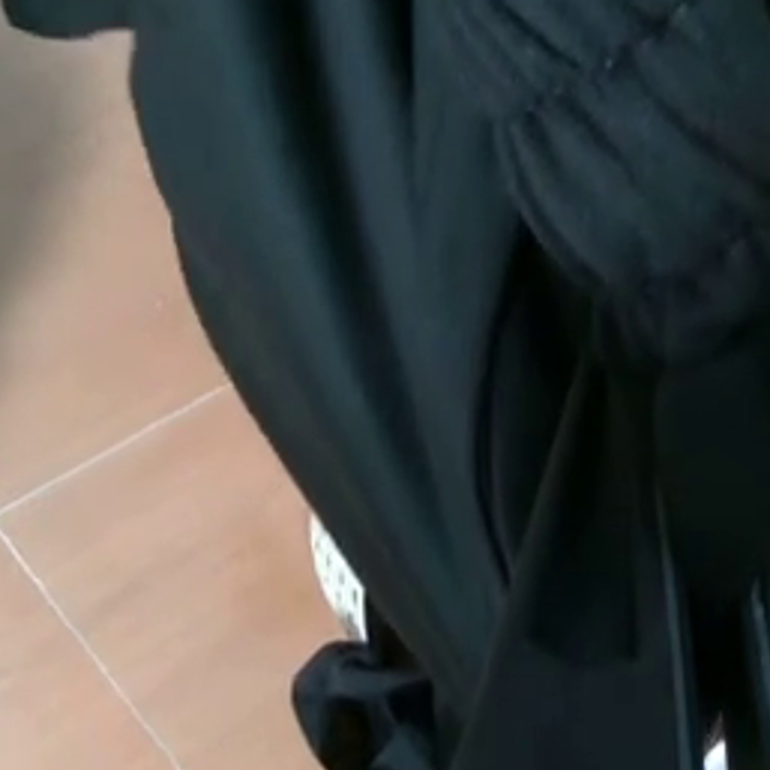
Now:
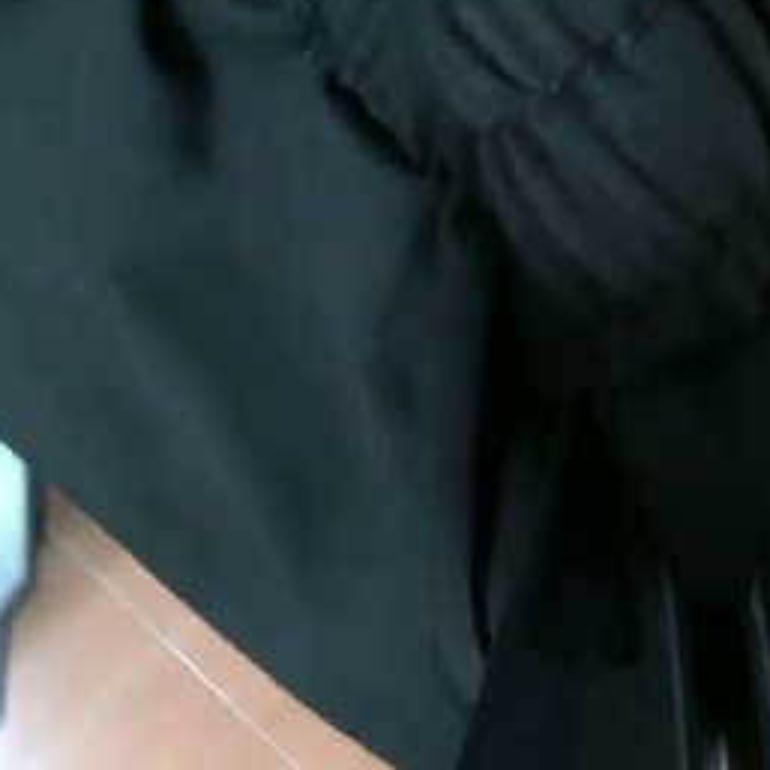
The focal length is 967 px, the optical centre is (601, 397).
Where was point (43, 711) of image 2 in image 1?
out of view
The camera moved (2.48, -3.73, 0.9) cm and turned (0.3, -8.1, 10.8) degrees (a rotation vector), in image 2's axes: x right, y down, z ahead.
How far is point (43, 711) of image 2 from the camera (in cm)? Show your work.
In image 1: out of view, so can't triangulate
Estimated depth ~ 105.8 cm
